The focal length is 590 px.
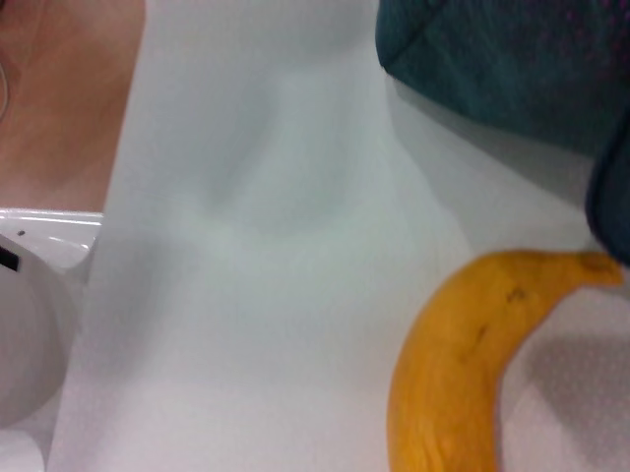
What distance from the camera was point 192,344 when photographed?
9.26 inches

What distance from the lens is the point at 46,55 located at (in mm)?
1416

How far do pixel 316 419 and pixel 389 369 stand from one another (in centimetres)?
3.3

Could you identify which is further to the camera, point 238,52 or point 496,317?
point 238,52

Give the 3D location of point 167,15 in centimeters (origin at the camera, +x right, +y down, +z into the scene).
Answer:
(-6.8, -9.9, 26.7)

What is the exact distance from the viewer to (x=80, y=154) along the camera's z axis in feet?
4.469

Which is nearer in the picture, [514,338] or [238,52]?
[514,338]

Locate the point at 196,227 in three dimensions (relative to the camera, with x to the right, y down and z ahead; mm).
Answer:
(-52, -4, 245)

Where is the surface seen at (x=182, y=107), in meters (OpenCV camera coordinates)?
(-0.060, -0.056, 0.257)

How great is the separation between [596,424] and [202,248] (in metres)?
0.161

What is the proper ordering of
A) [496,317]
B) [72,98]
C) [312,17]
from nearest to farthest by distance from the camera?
[496,317] → [312,17] → [72,98]

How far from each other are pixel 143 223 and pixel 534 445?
0.565ft

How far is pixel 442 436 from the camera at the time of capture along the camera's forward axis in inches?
7.76

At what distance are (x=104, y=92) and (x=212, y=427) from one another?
4.256ft

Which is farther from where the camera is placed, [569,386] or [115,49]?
[115,49]

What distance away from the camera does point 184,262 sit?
24.3cm

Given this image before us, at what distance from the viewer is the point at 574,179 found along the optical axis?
0.773 feet

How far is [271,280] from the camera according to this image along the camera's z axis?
23.7 centimetres

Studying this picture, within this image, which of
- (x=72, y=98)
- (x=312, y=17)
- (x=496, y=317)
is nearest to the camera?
(x=496, y=317)

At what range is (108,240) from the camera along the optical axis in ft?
0.814

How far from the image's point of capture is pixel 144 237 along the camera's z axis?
0.810 feet

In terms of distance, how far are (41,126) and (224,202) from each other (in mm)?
1323

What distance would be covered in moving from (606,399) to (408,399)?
72mm
